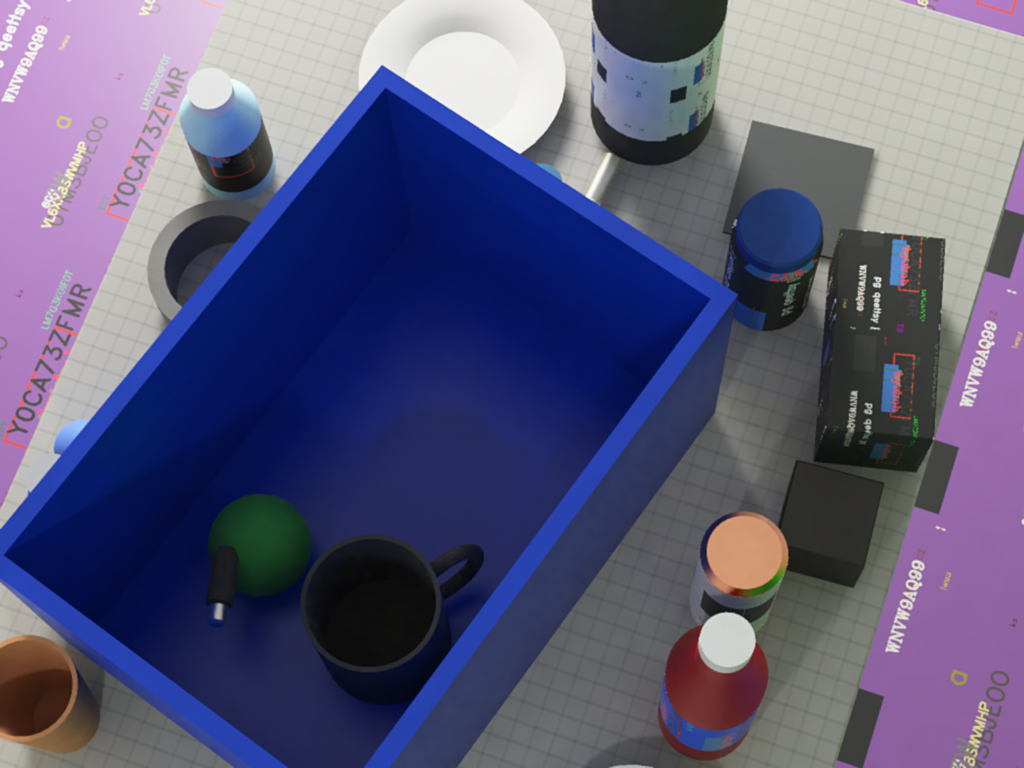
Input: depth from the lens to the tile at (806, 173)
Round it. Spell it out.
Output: one hundred forty-eight centimetres
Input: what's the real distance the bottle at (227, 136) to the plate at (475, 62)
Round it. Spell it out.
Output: twenty-one centimetres
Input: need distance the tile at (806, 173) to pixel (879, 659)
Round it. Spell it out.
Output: sixty-eight centimetres
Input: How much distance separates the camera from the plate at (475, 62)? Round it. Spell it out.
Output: one hundred fifty-one centimetres
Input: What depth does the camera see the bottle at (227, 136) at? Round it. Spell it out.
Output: one hundred forty centimetres
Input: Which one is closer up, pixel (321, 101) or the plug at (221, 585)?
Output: the plug at (221, 585)
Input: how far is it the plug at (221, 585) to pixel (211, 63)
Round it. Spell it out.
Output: forty-two centimetres
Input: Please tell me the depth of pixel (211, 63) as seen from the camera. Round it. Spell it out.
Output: one hundred fifty-two centimetres
